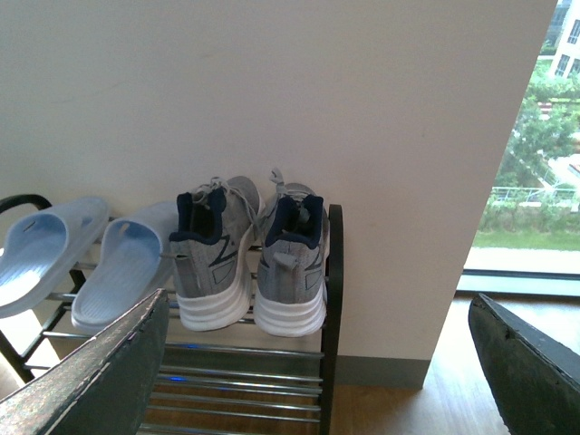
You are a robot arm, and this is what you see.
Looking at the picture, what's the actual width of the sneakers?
Approx. 89 millimetres.
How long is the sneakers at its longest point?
Approx. 192 millimetres.
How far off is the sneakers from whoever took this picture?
Approx. 393 millimetres.
